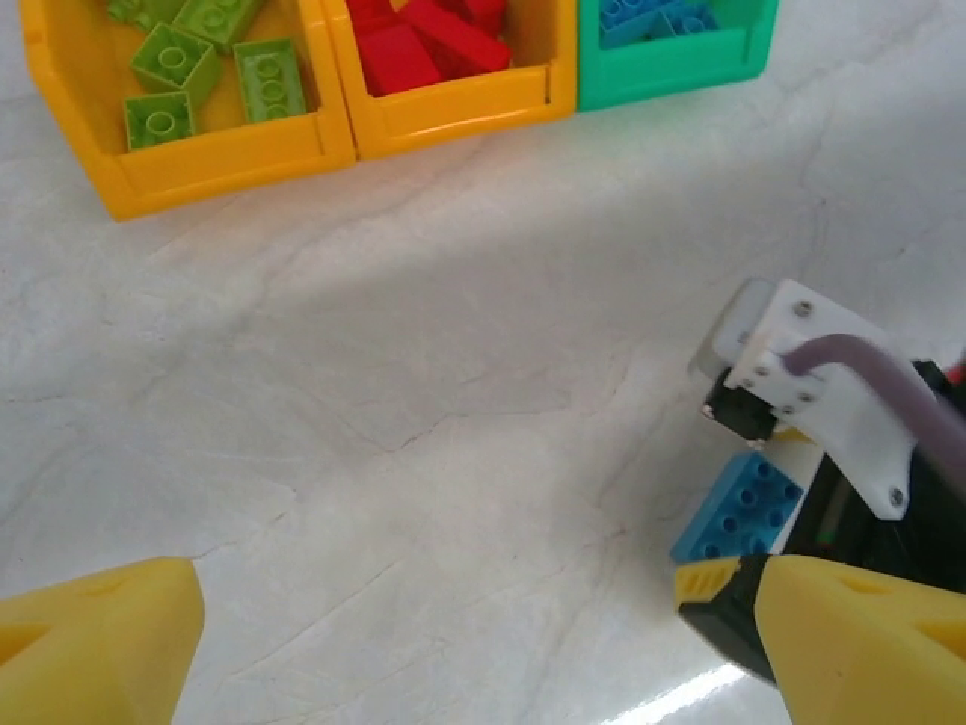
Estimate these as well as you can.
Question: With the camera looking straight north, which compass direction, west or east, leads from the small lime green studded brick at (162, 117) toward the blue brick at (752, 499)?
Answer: east

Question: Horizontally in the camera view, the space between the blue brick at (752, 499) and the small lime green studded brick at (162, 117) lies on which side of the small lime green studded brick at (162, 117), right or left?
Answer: right

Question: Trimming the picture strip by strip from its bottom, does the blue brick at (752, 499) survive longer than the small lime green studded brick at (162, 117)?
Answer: no

